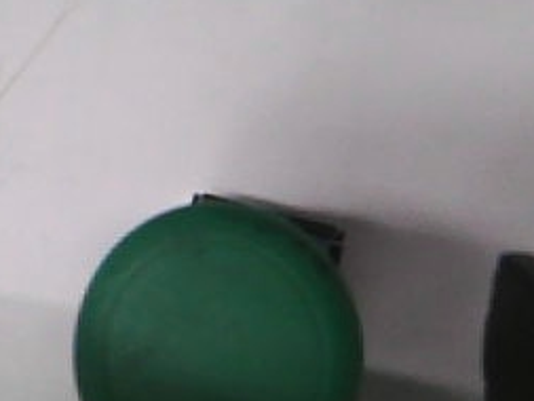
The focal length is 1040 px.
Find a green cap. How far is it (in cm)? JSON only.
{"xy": [216, 347], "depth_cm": 13.8}
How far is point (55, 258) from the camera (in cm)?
21.8
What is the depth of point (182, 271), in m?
0.140
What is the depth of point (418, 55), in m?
0.216
